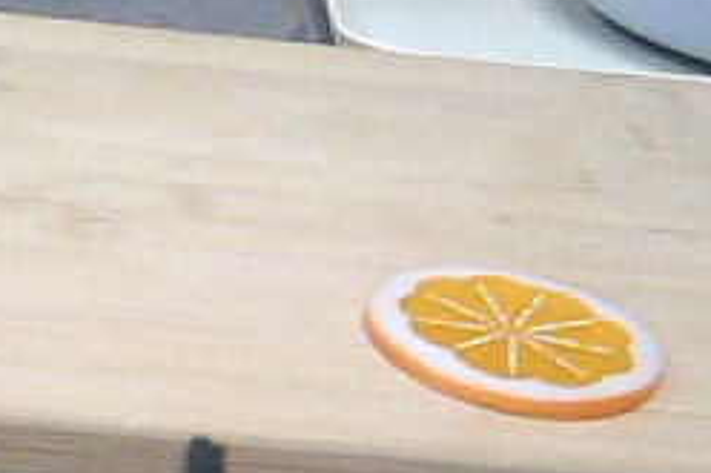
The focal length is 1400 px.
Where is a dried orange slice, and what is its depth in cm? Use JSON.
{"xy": [500, 339], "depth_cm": 27.9}
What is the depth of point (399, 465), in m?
0.251
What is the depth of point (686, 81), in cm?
46.1
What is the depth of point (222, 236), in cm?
32.1
